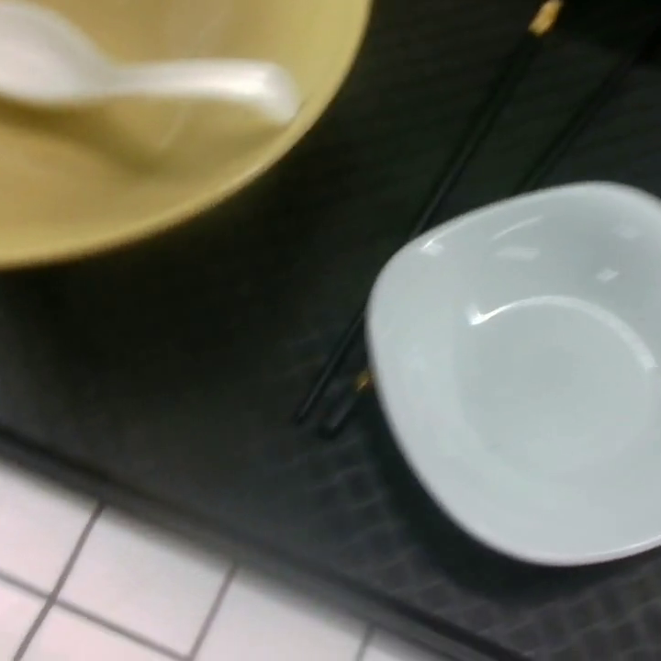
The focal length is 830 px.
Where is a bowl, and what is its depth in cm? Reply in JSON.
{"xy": [586, 393], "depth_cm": 30.6}
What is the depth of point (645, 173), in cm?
35.6
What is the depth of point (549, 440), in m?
0.299
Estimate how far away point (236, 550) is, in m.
0.271
